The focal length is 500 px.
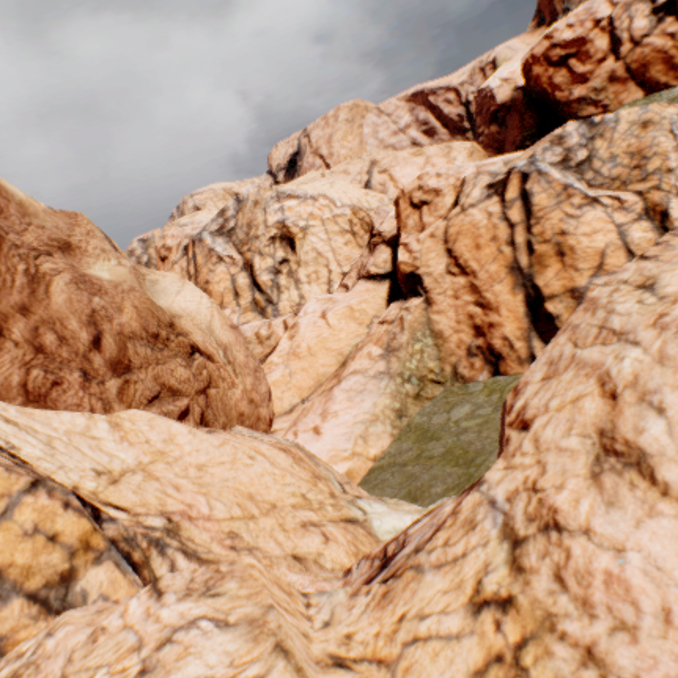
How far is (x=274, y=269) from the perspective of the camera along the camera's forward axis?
36296mm

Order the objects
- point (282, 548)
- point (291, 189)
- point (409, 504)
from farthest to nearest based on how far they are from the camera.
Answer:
1. point (291, 189)
2. point (409, 504)
3. point (282, 548)

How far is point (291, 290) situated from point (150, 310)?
21.9 m

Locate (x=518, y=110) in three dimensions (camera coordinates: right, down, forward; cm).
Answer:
(2214, -2855, 6181)

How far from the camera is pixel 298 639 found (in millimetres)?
3333

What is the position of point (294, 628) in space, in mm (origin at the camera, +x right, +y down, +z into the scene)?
(-301, 1843, 3446)

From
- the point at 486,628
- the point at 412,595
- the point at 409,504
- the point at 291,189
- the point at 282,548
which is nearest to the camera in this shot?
the point at 486,628

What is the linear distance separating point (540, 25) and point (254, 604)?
88.7m

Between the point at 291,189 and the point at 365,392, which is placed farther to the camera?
the point at 291,189

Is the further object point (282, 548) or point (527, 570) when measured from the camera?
point (282, 548)

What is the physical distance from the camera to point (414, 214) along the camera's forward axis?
24.1m

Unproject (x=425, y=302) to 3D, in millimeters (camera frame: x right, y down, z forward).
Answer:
(3502, -1593, 21057)

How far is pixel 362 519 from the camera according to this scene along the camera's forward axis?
12.2 metres

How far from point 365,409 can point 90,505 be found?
1231 cm

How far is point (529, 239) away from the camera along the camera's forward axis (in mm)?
18404

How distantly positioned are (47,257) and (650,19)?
58550mm

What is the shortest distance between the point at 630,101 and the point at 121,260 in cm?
5453

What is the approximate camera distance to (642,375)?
11.2ft

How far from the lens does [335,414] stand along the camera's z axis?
19.0m

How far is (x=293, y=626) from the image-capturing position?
3446 millimetres

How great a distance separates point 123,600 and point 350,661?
83.3 inches

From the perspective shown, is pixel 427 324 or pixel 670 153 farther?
pixel 427 324

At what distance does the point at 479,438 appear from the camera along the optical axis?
608 inches
